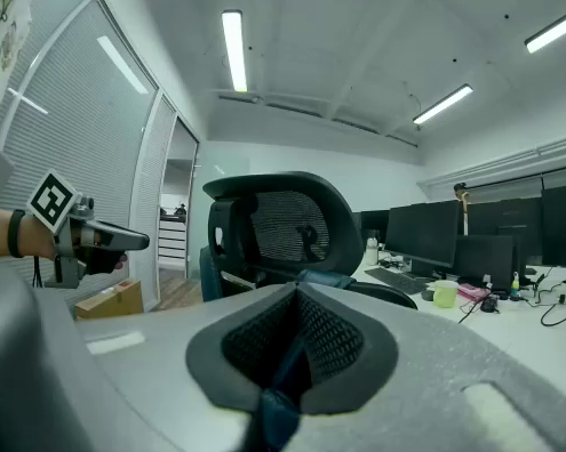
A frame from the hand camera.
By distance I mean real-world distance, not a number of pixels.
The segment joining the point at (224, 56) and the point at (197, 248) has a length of 2.96 m.
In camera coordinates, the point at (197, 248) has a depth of 2.75 m.
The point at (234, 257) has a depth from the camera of 0.26 m.
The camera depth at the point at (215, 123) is 2.76 m.
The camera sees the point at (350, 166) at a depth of 3.03 m.
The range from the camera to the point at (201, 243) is 2.77 m.
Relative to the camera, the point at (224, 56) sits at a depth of 1.69 m.
